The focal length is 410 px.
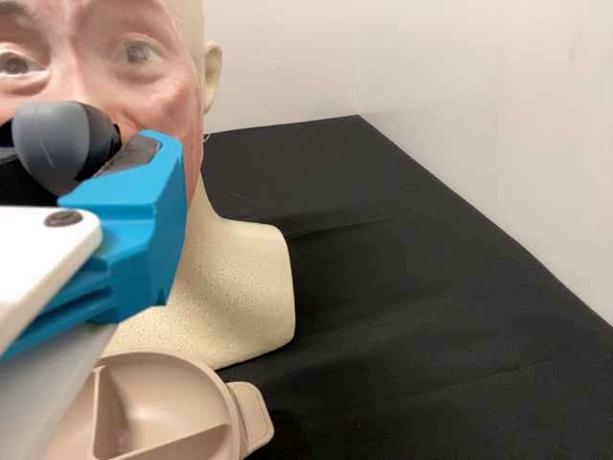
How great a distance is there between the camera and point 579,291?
38.3 cm

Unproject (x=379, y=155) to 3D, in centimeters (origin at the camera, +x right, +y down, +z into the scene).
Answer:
(11.6, -11.9, 71.0)

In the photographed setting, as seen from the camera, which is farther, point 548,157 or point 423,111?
point 423,111

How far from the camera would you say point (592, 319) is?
0.35 meters

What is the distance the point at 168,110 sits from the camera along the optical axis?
22.6 cm

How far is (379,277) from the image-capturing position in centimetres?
42.7

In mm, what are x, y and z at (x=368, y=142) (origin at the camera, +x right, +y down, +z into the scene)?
(104, -154, 771)

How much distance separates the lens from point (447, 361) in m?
0.33

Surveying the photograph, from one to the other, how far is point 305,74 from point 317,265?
1.907ft

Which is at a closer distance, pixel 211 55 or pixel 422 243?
pixel 211 55

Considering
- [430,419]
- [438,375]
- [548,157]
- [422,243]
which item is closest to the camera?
[430,419]

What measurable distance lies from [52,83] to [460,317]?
0.34 meters

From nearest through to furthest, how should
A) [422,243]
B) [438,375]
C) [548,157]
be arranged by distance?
[438,375] → [548,157] → [422,243]

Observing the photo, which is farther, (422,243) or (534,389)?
(422,243)

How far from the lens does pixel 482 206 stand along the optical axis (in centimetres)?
51.4

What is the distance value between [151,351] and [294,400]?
111 millimetres

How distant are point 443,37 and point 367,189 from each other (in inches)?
8.86

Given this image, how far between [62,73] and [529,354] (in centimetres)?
36.3

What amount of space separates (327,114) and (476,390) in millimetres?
741

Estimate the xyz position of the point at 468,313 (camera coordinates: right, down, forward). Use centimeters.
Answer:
(14.0, 8.0, 37.1)

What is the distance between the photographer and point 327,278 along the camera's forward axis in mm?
434

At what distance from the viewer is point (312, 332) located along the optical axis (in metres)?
0.37

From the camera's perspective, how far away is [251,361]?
1.140 ft
